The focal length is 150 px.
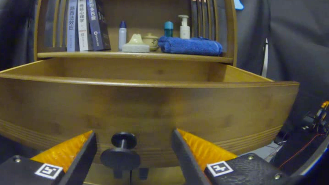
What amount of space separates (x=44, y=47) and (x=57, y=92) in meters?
0.321

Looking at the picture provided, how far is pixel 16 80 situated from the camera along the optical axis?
11.7 cm

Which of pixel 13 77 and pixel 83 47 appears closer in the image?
pixel 13 77

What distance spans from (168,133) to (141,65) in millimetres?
337

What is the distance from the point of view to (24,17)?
1.354 feet

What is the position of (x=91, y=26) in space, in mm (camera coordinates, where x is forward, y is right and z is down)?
(443, -256, -273)

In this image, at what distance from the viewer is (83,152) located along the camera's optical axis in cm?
9.7

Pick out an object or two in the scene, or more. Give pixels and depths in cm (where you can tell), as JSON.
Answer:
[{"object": "dark round knob", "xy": [121, 154]}, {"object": "folded blue towel", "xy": [190, 45], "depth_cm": 40.4}, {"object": "jar", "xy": [151, 42]}, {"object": "pump bottle", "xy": [184, 27], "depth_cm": 58.2}, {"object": "small bottle", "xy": [122, 35], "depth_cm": 54.0}]

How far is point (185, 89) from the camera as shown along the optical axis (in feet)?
0.502

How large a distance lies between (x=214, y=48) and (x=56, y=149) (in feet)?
1.493

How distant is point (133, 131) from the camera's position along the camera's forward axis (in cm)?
16.3

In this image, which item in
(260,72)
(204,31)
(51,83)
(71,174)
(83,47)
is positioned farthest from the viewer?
(260,72)

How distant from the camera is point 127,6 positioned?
1.896 feet

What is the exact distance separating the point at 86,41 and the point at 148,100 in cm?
46.3

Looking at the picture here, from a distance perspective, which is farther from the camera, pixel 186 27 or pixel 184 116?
pixel 186 27

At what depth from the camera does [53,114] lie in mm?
142

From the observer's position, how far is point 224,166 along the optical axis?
0.264ft

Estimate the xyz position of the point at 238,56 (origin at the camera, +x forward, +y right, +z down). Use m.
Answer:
(0.852, 0.487, -0.242)
